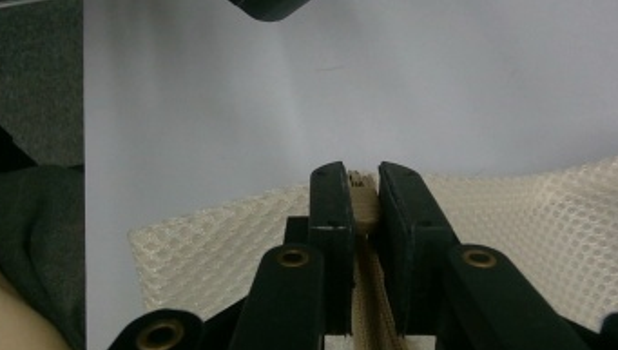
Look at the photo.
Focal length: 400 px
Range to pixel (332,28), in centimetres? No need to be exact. 20 centimetres, roughly.
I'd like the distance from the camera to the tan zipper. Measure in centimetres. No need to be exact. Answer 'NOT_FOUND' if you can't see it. 9 centimetres or so.
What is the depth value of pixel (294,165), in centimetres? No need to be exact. 17 centimetres.
